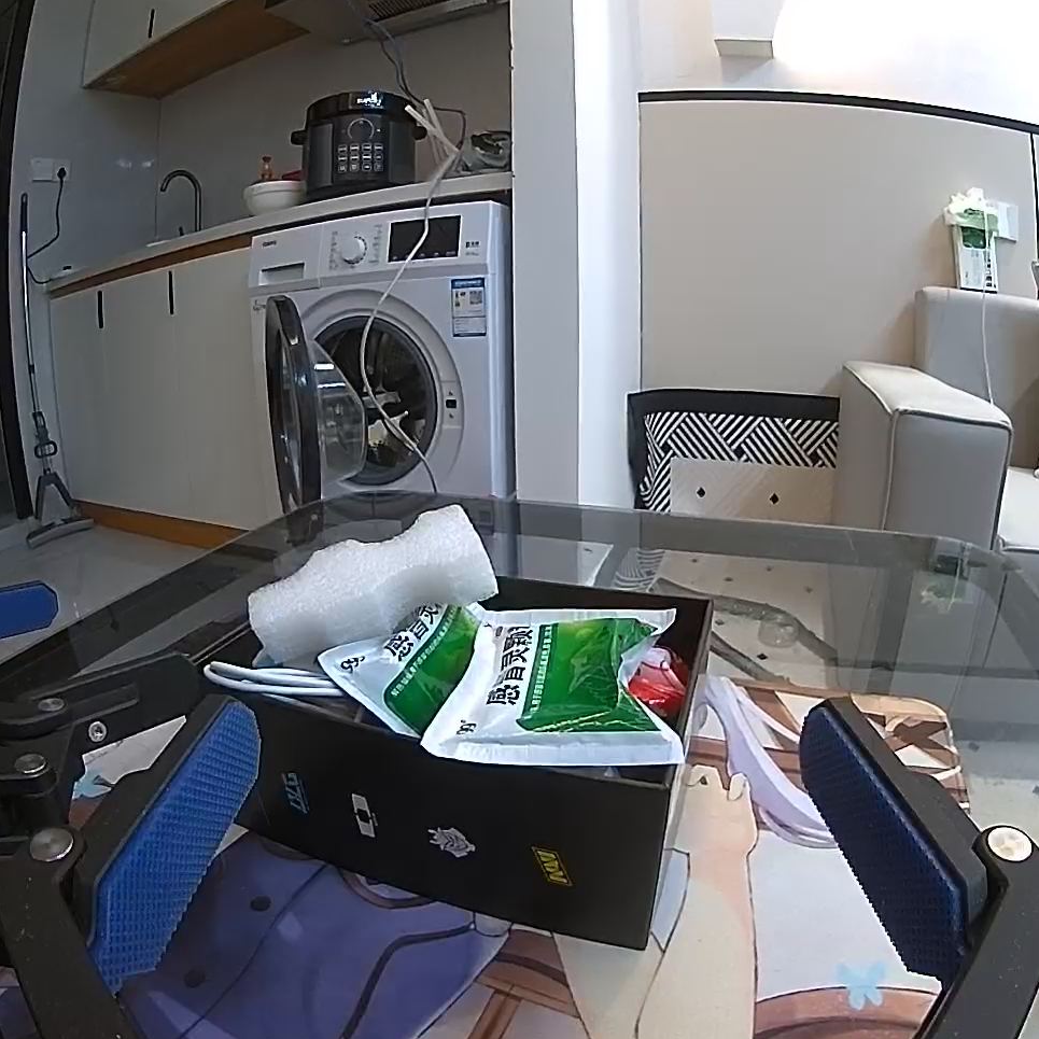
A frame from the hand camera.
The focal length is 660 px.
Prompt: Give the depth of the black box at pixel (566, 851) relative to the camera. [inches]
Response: About 7 in.

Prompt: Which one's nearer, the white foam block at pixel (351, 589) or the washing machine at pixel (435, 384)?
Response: The white foam block.

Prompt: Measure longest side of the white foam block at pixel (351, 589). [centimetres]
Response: About 9 cm.

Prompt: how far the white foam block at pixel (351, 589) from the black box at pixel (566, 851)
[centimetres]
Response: About 12 cm.

